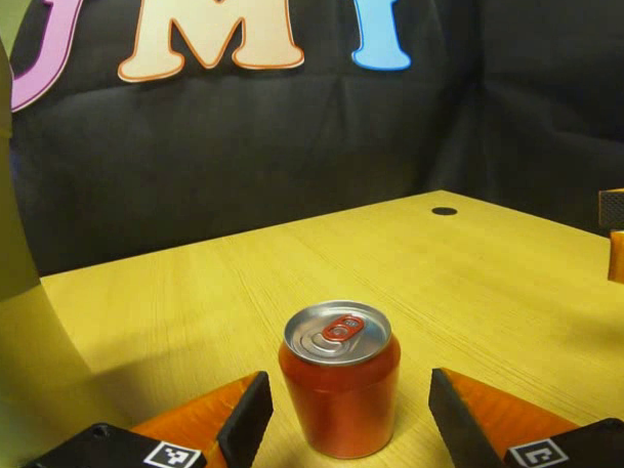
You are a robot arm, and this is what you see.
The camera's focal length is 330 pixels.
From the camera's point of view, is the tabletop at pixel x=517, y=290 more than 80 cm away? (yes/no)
no
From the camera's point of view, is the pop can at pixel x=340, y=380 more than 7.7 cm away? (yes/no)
yes
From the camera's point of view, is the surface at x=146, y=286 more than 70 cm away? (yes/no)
no
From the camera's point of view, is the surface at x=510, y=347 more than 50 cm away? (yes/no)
no
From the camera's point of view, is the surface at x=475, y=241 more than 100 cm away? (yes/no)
no
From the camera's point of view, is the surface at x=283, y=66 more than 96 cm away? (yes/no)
no
